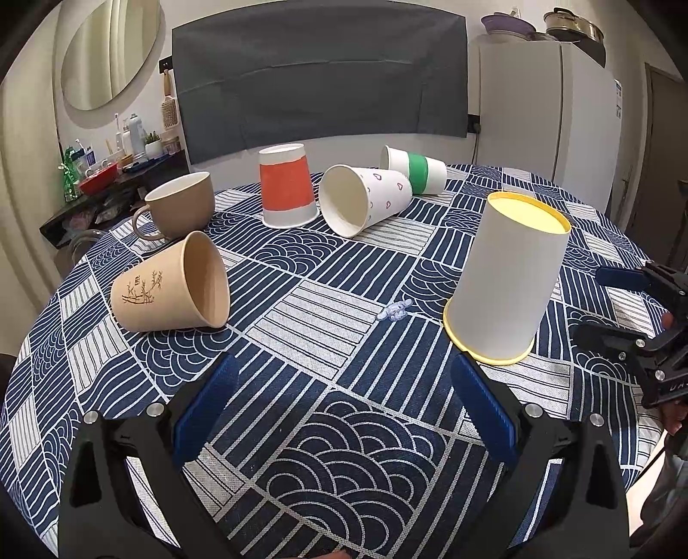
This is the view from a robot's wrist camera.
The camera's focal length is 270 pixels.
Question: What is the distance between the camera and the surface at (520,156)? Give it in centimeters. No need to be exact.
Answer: 76 cm

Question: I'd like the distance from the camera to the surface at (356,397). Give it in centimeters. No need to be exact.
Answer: 14 cm

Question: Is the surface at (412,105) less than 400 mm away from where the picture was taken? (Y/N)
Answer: N

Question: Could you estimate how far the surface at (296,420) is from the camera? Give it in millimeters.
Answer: 127 mm

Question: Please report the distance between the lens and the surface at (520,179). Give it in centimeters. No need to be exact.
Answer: 48 cm

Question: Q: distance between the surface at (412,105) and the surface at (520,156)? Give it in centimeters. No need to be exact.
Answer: 47 cm

